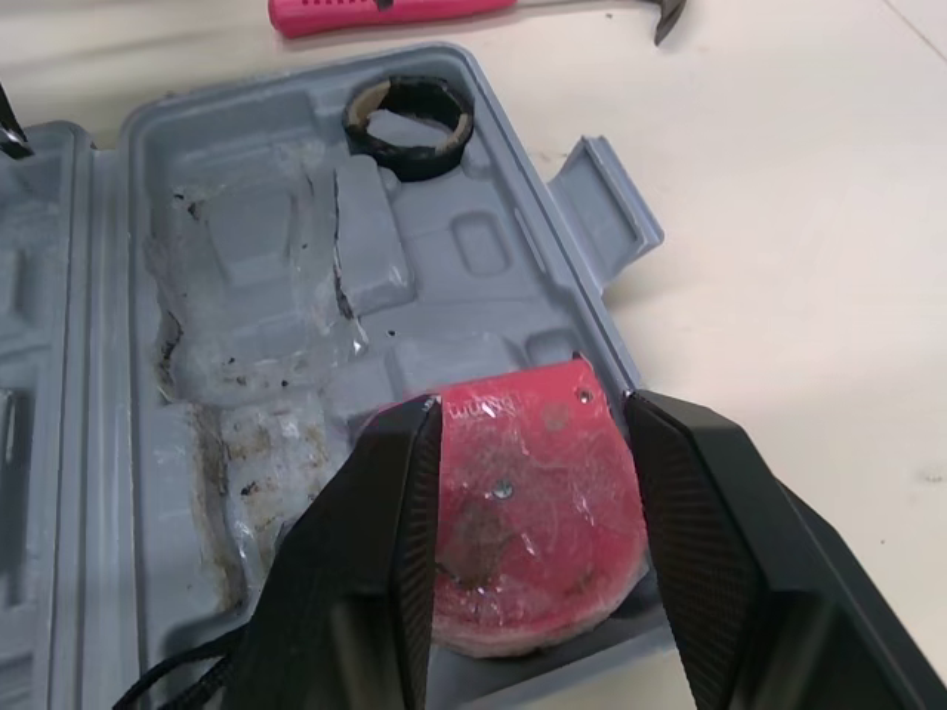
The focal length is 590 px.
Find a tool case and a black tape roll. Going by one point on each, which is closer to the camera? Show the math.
Tool case: at (193, 376), depth ≈ 16.0 cm
Black tape roll: at (419, 96), depth ≈ 21.4 cm
Compare the depths: 16.0 < 21.4
Closer: tool case
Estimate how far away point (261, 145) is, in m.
0.212
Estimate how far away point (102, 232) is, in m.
0.177
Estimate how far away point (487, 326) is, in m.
0.165
